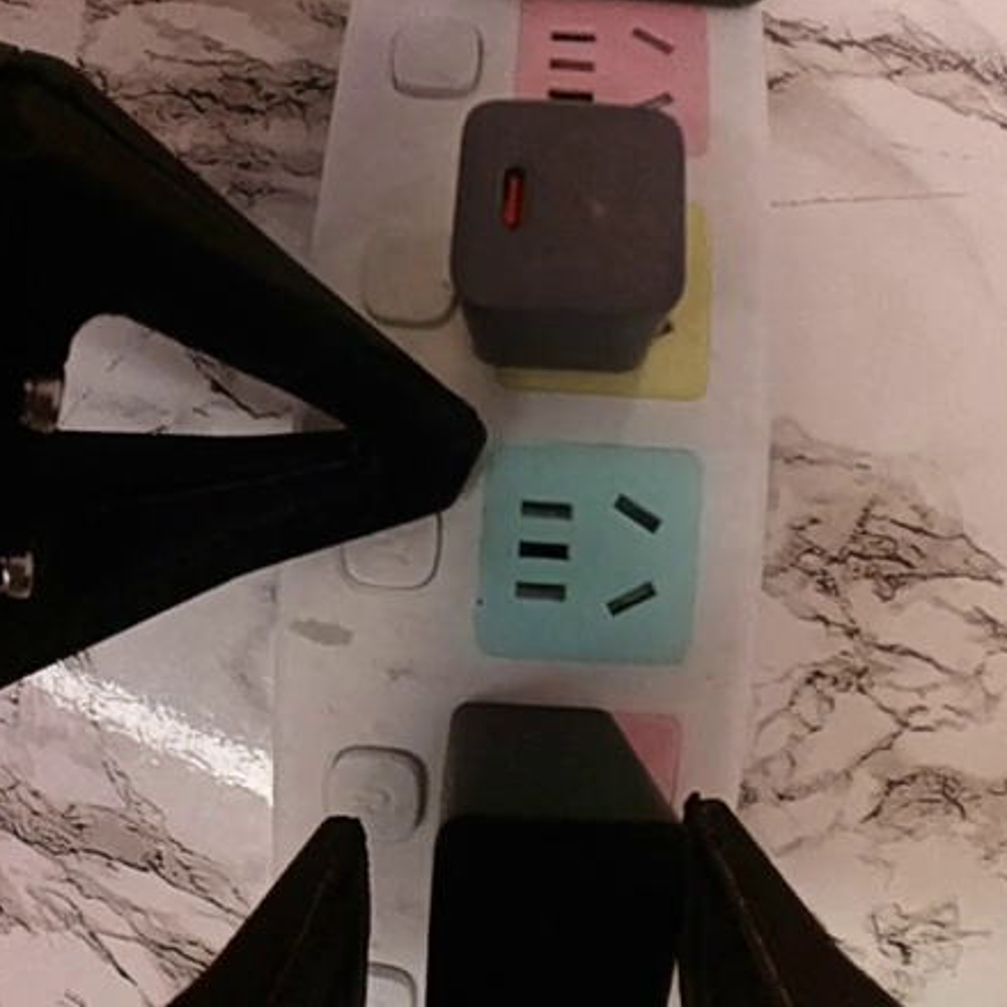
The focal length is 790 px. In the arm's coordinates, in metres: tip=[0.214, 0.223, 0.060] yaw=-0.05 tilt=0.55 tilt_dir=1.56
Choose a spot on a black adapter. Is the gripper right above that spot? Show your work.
Black adapter: pixel (572, 191)
Where the gripper would land: (512, 851)
Gap right in the picture ≈ 0.009 m
Gap up in the picture ≈ 0.082 m
Picture right, in the arm's axes = (cos(yaw), sin(yaw)) = (cos(-0.05), sin(-0.05)) = (0.999, -0.050)
Picture up, in the arm's axes = (-sin(yaw), cos(yaw)) = (0.050, 0.999)
Move = gap right × picture right + gap up × picture up = 0.009 × (0.999, -0.050) + 0.082 × (0.050, 0.999) = (0.013, 0.081) m
Target = tip + move = (0.214, 0.223) + (0.013, 0.081) = (0.227, 0.304) m
Distance to move = √(0.013² + 0.081²) = 0.082 m
Lined up (within 0.02 m)? 0.082 ≥ 0.02, so no
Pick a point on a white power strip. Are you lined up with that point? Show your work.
White power strip: pixel (381, 652)
Where the gripper would land: (512, 851)
Gap right in the picture ≈ -0.020 m
Gap up in the picture ≈ 0.023 m
Picture right, in the arm's axes = (cos(yaw), sin(yaw)) = (cos(-0.05), sin(-0.05)) = (0.999, -0.050)
Picture up, in the arm's axes = (-sin(yaw), cos(yaw)) = (0.050, 0.999)
Move = gap right × picture right + gap up × picture up = -0.020 × (0.999, -0.050) + 0.023 × (0.050, 0.999) = (-0.019, 0.024) m
Target = tip + move = (0.214, 0.223) + (-0.019, 0.024) = (0.195, 0.247) m
Distance to move = √((-0.019)² + 0.024²) = 0.031 m
Lined up (within 0.02 m)? 0.031 ≥ 0.02, so no
